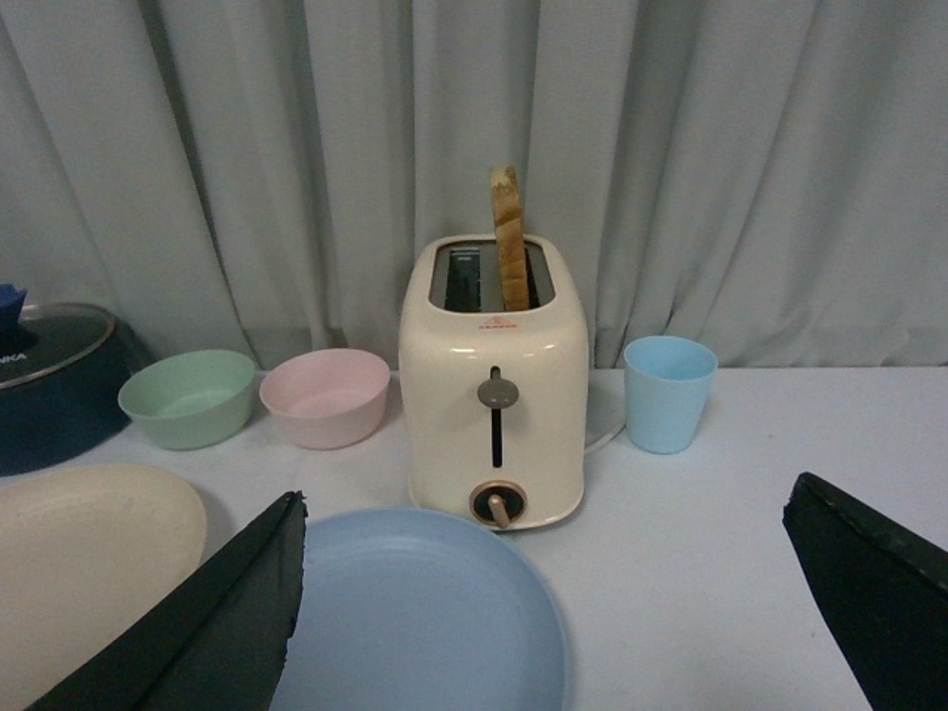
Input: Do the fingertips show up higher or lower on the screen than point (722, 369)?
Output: lower
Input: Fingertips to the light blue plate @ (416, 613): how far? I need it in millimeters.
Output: 313 millimetres
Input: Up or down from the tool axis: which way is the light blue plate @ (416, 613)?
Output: down
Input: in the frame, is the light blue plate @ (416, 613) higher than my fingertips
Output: no
